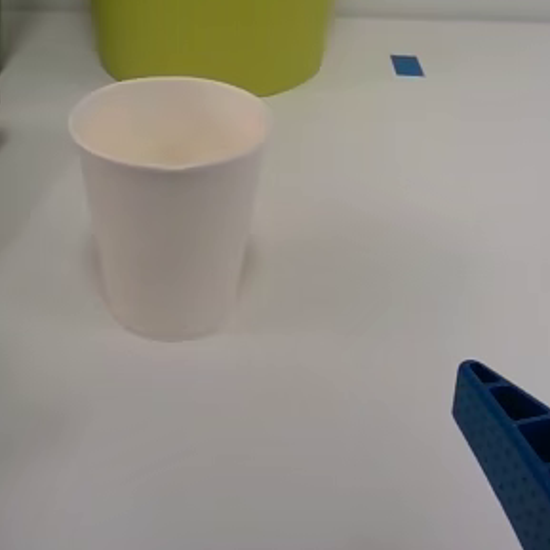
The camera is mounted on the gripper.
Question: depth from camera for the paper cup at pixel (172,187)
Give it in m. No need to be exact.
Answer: Somewhere near 0.24 metres.

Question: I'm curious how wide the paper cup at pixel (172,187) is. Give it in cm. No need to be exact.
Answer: About 6 centimetres across.

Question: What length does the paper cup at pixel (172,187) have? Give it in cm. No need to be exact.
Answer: Estimated 10 centimetres.

